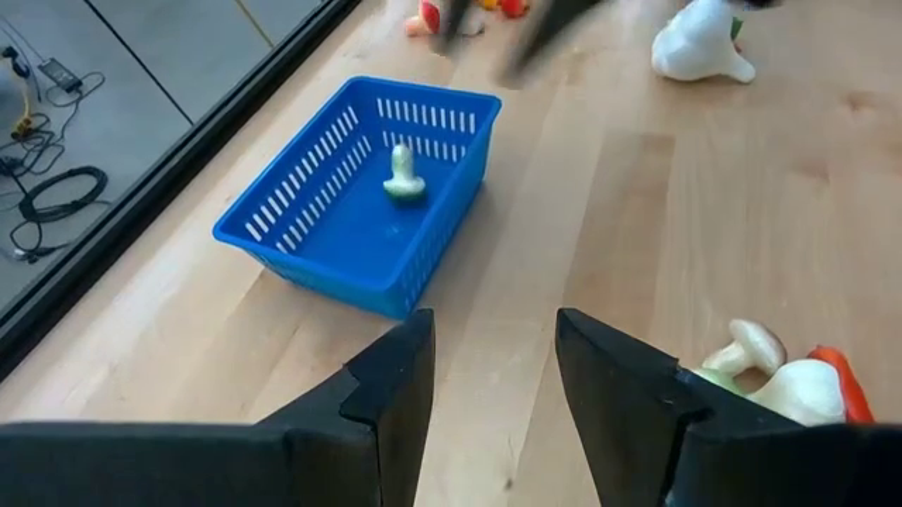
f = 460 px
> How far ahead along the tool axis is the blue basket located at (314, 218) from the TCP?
19.6 cm
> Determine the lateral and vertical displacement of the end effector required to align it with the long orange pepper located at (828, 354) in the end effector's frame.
16.4 cm to the right and 5.9 cm down
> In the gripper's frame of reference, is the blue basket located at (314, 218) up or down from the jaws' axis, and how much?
2.4 cm down
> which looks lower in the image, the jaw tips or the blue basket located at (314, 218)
the jaw tips
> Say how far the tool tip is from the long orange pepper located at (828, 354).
19.6 cm
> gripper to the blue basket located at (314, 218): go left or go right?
left
